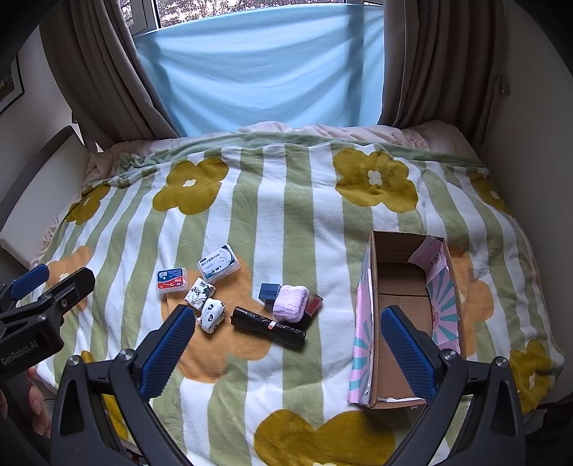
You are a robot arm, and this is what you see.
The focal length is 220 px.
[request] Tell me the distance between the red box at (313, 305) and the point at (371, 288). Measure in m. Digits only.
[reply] 0.127
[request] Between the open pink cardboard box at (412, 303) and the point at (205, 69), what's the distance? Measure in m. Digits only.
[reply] 1.177
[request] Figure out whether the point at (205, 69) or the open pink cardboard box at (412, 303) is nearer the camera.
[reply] open pink cardboard box at (412, 303)
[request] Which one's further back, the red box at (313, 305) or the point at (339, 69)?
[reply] point at (339, 69)
